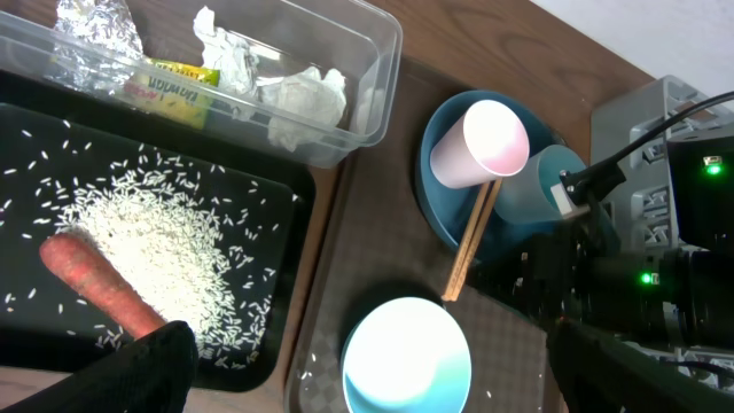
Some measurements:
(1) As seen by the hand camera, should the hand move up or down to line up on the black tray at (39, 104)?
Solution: up
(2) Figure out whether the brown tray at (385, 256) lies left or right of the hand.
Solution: right
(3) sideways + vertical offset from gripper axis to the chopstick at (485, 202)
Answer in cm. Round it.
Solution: 12cm right, then 9cm down
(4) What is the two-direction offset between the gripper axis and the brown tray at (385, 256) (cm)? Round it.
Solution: 2cm right, then 14cm down
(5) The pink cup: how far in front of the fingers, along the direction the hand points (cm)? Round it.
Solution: 27cm
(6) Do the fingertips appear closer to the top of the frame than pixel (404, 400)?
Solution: yes
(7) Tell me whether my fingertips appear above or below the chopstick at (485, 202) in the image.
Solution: below
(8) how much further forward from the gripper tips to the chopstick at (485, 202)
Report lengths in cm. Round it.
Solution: 28cm
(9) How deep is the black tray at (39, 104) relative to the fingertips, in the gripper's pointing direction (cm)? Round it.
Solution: 23cm
